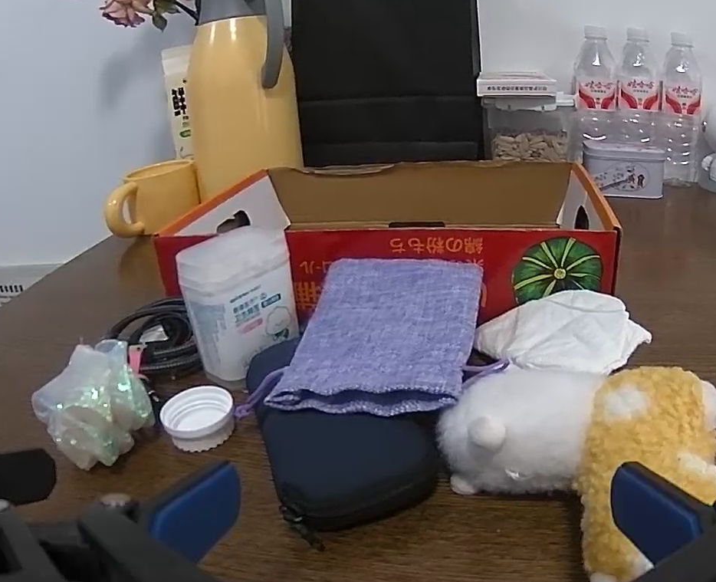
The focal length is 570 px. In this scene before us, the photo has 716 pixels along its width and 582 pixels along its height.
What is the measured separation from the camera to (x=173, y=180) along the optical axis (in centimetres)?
67.8

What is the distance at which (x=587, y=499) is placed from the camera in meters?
0.183

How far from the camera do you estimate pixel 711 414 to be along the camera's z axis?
0.186 metres

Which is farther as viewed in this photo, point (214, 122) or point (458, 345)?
point (214, 122)

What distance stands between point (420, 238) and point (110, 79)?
34.13 inches

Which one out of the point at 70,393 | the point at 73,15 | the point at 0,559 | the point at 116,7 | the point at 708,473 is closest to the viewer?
the point at 0,559

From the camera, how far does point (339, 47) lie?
2.397 ft

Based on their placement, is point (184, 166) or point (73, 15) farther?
point (73, 15)

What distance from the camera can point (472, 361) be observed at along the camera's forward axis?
33.8 centimetres

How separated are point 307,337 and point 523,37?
2.121 ft

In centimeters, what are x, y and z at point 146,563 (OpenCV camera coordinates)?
(-3.0, 3.7, 6.8)

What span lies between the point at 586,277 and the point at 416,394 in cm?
16.6

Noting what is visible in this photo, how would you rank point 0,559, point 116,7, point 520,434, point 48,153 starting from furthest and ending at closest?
point 48,153 → point 116,7 → point 520,434 → point 0,559

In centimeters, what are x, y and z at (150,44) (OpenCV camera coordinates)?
(-37.9, -44.0, 90.6)

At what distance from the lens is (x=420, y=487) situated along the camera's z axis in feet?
0.746

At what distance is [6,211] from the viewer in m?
1.152

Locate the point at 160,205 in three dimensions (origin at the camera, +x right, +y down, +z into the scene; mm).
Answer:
(-248, -107, 679)

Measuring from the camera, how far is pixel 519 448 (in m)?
0.212

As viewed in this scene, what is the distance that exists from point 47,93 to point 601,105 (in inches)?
40.54

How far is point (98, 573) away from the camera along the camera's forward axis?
0.076m

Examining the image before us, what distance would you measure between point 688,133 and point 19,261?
1385mm

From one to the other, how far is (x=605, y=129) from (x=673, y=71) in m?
0.139

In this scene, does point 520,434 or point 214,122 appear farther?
point 214,122
